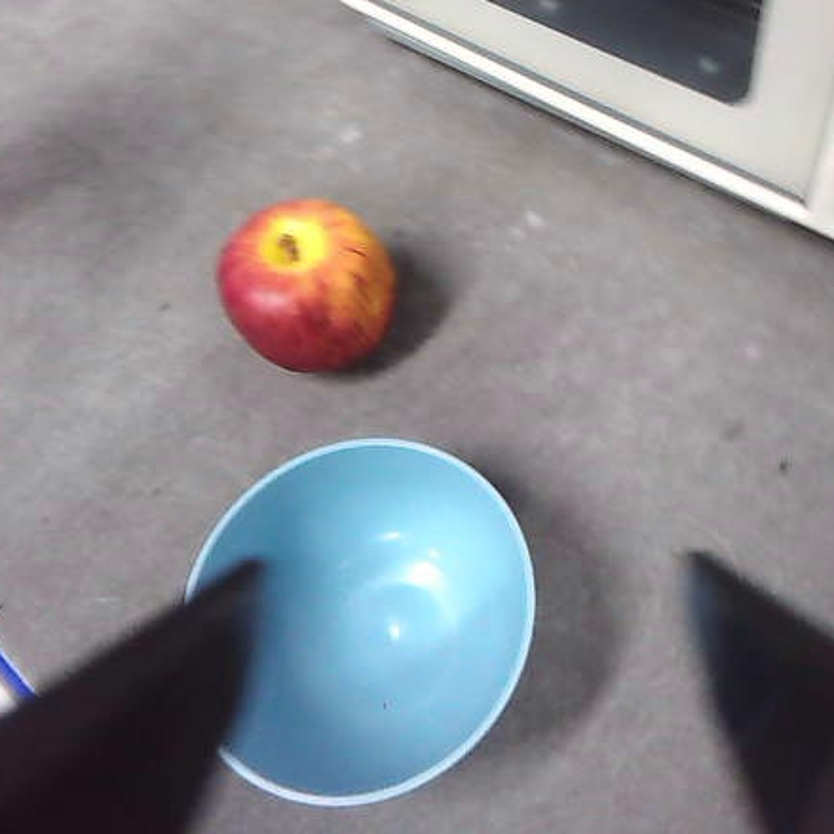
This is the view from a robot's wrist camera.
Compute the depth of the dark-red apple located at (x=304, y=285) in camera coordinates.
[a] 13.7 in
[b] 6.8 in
a
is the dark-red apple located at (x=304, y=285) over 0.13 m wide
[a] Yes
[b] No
b
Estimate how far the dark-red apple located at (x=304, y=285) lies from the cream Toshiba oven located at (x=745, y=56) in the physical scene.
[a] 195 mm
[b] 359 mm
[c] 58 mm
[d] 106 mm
a
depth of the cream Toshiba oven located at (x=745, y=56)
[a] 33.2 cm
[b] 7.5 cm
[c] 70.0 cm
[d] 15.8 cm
a
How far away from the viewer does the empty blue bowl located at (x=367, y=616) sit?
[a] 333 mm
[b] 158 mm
a
